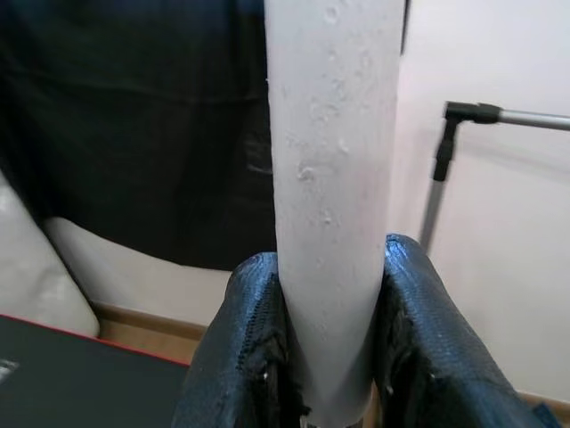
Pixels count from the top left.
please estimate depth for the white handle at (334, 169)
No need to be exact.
It's about 6 centimetres away.
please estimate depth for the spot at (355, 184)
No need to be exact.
It's about 6 centimetres away.
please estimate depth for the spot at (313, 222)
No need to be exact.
It's about 6 centimetres away.
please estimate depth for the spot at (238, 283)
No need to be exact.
It's about 8 centimetres away.
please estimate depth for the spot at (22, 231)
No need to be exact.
It's about 86 centimetres away.
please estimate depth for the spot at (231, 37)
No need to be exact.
It's about 56 centimetres away.
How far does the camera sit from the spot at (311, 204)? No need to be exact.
I'd estimate 6 centimetres.
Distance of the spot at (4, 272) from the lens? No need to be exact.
About 83 centimetres.
